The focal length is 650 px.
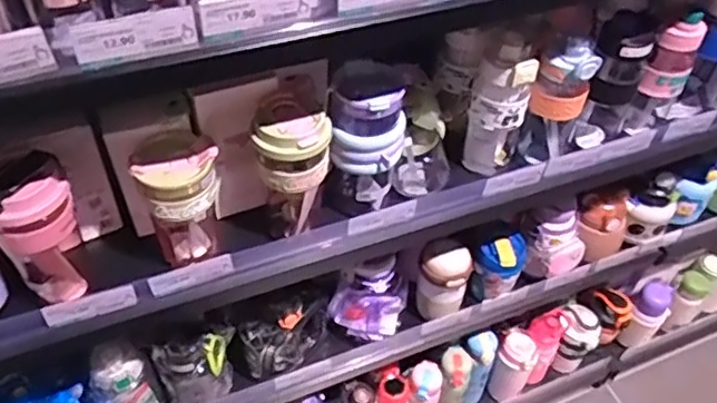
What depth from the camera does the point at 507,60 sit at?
0.805m

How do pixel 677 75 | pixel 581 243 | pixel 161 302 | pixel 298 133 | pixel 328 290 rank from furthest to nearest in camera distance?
pixel 581 243, pixel 328 290, pixel 677 75, pixel 161 302, pixel 298 133

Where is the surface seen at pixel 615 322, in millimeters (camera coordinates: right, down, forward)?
(558, 263, 1421)

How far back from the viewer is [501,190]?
88.7 cm

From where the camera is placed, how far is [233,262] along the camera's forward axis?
77.8 cm

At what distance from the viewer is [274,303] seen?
954mm

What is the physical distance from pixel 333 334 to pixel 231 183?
16.03 inches

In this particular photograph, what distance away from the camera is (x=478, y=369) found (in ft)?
4.317

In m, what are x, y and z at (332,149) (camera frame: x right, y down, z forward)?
(-0.031, -0.062, 0.779)

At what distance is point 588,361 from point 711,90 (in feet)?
2.459

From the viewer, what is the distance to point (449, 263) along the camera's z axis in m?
1.027

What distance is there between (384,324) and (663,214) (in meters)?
0.567

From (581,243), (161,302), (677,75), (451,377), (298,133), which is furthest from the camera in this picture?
(451,377)

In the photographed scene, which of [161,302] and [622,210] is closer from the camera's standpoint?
[161,302]

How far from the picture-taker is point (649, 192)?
1202 millimetres

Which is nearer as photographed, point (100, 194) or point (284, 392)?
point (100, 194)

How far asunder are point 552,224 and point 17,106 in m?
0.827

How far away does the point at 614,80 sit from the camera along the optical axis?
89.6cm

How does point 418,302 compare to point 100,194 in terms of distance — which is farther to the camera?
point 418,302

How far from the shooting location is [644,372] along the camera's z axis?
1.581m

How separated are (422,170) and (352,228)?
0.458ft

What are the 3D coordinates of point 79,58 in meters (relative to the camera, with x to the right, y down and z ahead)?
(-0.222, -0.114, 0.520)

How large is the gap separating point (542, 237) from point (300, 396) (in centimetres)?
49.3
